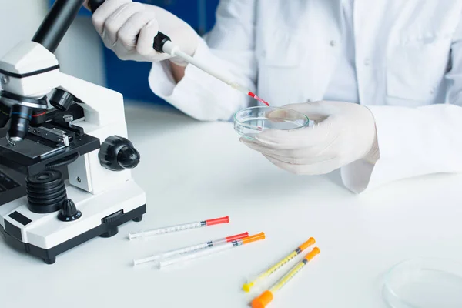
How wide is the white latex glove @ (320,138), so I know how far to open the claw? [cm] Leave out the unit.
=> 8.4
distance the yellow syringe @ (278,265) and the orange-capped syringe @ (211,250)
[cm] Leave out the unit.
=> 7.5
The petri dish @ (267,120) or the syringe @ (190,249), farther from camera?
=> petri dish
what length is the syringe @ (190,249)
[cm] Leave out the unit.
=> 12.5
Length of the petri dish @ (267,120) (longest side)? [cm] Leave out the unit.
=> 8.9
